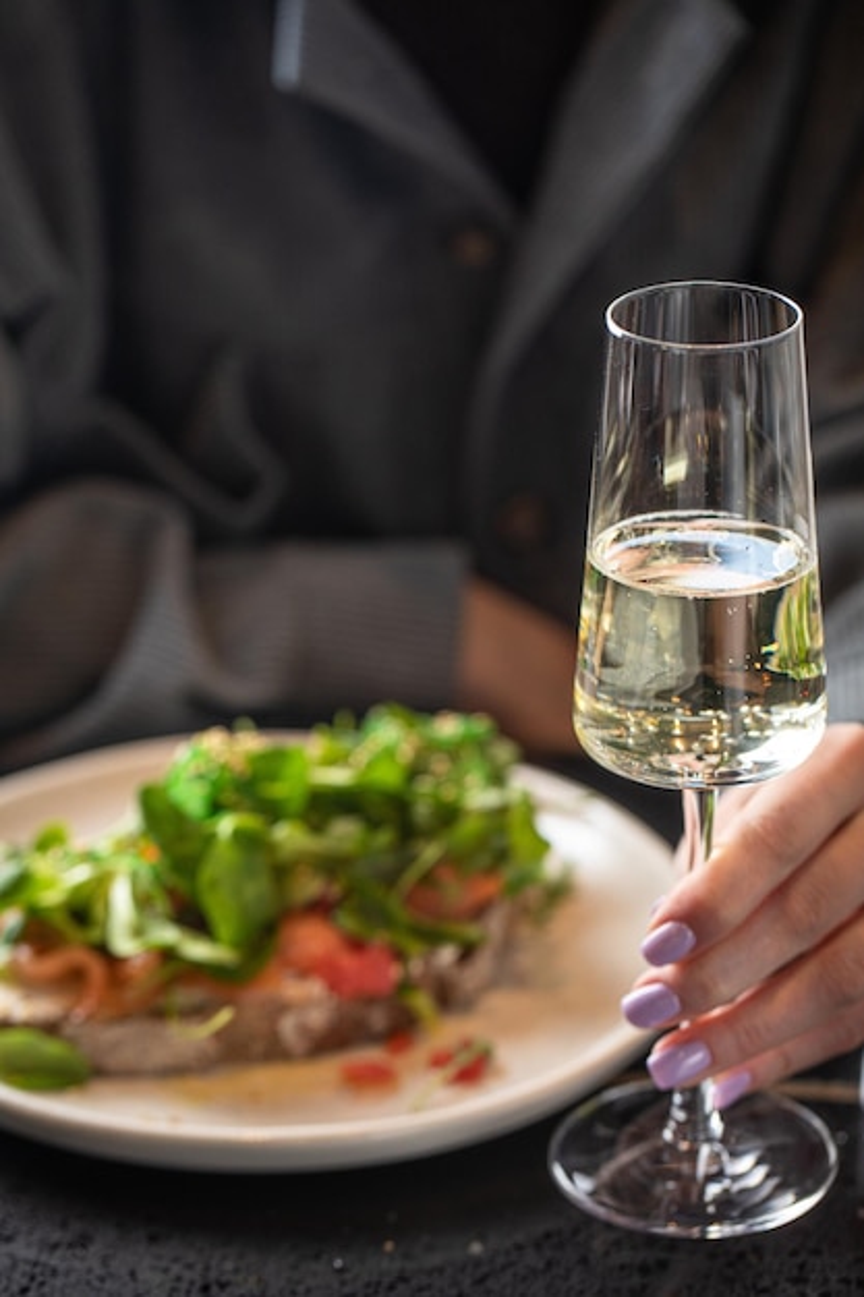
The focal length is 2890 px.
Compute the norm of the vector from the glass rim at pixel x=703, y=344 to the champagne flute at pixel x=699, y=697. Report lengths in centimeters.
8.1

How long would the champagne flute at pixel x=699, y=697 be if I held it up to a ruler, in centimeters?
21.9

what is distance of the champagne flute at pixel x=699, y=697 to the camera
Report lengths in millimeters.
658

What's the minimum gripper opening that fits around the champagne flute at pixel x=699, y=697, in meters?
0.057

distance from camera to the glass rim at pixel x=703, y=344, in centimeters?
66.4

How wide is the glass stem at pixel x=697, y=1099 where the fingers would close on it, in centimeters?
0.9

